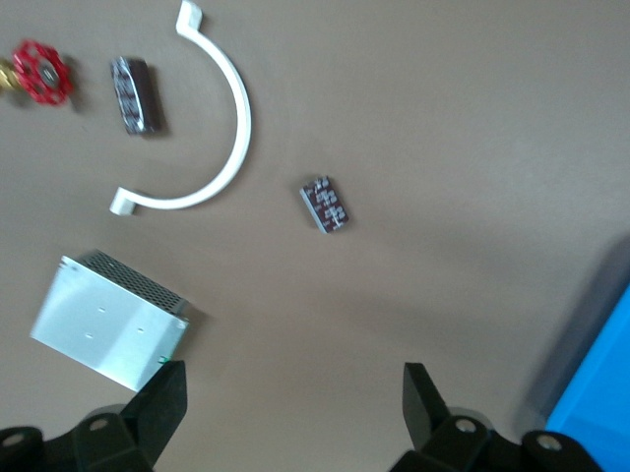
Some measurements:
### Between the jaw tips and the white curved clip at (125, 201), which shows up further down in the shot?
The jaw tips are further down in the shot.

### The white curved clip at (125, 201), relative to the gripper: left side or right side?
Left, no doubt.

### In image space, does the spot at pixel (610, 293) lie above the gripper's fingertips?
Yes.

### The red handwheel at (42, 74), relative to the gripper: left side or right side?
Left, no doubt.

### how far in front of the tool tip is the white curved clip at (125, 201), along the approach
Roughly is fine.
20 cm in the pointing direction.

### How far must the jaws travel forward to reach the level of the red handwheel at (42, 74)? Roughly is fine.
Close to 17 cm.

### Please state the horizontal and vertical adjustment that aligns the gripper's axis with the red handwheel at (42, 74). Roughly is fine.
Go 22 cm left and 19 cm up.

